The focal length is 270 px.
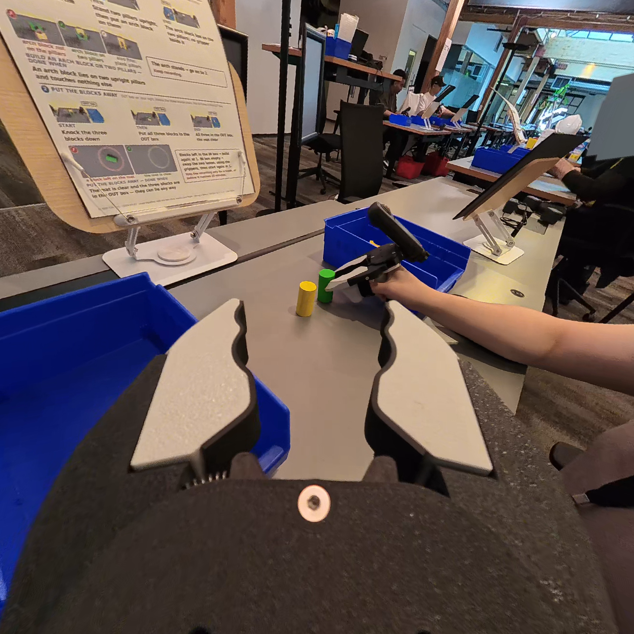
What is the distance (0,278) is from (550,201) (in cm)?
224.1

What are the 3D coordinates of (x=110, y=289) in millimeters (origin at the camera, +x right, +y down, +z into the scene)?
(-261, -35, 335)

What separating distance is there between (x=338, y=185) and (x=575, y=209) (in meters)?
2.517

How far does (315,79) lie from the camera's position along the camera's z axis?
3.184ft

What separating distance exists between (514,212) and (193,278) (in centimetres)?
165.7

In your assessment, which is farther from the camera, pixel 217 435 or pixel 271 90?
pixel 271 90

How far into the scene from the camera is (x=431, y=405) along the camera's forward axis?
0.241 ft

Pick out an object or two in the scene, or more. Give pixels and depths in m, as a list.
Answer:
- worktop [319,360]: 0.429 m
- instruction sheet [113,99]: 0.354 m
- wooden board [31,161]: 0.315 m
- white stand [169,255]: 0.554 m
- blue bin [68,343]: 0.328 m

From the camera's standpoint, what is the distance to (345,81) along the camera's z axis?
2.196 meters

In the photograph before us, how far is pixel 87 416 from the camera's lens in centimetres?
30.8

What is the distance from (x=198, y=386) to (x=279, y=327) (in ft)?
1.288

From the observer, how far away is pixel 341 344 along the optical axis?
463 mm

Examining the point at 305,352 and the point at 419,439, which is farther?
the point at 305,352

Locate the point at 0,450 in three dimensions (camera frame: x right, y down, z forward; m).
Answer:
(-0.320, 0.135, 0.269)

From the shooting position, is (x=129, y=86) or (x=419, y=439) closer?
(x=419, y=439)

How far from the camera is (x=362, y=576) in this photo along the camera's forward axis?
0.135 ft

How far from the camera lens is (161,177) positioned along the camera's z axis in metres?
0.414

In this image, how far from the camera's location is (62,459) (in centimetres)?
27.3
